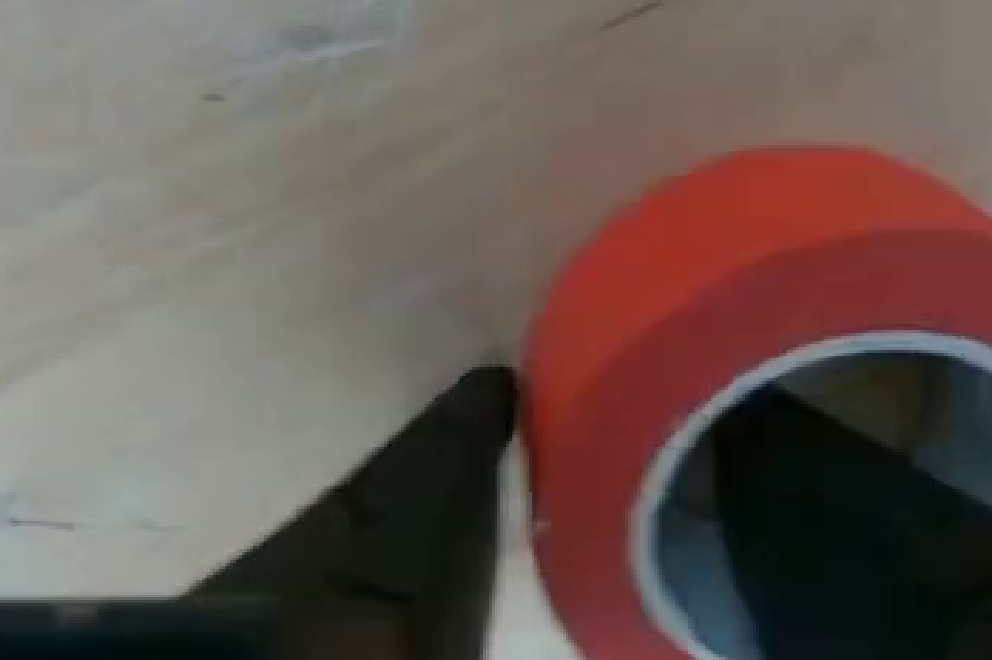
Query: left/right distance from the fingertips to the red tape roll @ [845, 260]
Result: right 15 mm
